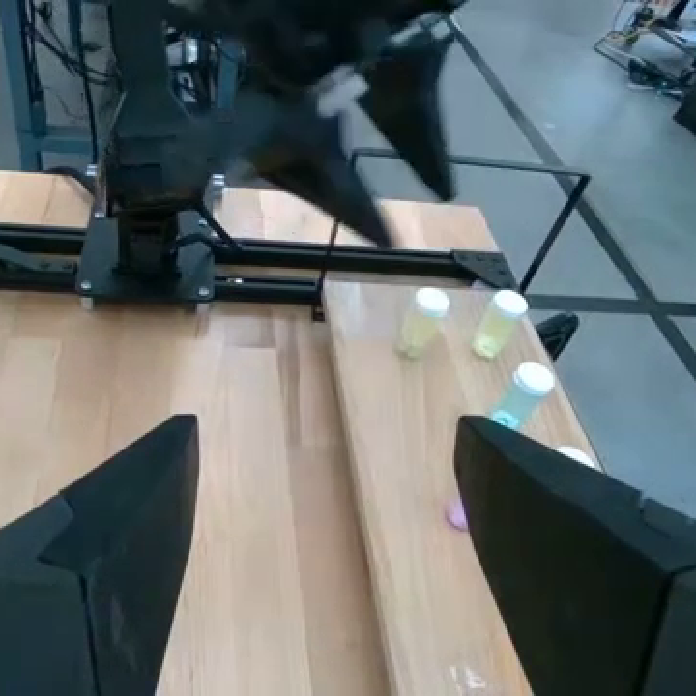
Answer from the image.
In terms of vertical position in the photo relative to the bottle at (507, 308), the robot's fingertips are further down.
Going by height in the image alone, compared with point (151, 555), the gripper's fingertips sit higher.
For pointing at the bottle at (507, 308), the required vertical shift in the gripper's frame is down.
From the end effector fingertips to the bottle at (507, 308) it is 43.6 cm.
